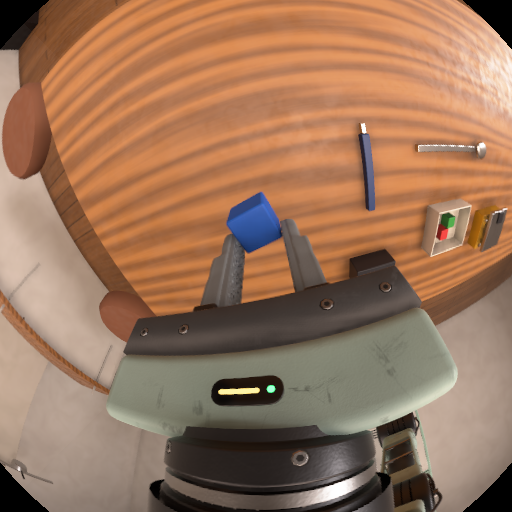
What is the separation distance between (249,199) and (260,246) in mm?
37

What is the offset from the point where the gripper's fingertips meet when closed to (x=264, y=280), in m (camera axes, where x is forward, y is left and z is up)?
(0.306, -0.015, -0.071)

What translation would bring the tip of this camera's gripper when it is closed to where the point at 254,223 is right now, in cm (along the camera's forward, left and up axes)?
(-2.0, 0.5, 0.7)

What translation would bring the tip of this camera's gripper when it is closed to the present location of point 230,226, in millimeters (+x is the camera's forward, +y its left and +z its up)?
(-19, 22, 6)

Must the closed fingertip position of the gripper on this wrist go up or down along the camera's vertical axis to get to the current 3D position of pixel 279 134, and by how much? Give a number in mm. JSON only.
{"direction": "up", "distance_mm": 185}

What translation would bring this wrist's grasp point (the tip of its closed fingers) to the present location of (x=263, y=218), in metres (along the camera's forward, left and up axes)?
(-0.022, -0.001, 0.011)

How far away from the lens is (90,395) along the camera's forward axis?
5.071ft

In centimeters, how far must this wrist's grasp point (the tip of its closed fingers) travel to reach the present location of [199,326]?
9.9

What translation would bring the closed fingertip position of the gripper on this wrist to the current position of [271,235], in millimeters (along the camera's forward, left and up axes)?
(-15, -6, 0)

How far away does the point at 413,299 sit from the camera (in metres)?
0.046

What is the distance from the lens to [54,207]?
105.9cm

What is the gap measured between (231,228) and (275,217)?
0.115 feet

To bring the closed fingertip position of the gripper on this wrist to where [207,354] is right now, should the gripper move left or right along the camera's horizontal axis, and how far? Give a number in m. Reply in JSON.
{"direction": "left", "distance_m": 0.020}

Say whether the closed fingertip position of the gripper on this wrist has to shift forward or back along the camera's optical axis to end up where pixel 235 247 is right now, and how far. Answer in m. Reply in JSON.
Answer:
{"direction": "back", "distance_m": 0.019}

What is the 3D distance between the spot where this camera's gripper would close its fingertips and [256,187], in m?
0.212

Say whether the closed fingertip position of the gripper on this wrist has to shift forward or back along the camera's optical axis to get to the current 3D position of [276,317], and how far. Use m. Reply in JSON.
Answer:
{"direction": "back", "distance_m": 0.093}

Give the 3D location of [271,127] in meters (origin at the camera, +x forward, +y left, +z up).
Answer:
(0.275, -0.025, 0.209)

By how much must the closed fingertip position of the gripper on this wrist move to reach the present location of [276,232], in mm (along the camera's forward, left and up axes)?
(-16, -10, 2)

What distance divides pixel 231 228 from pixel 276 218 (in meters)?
0.037

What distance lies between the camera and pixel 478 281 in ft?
5.313
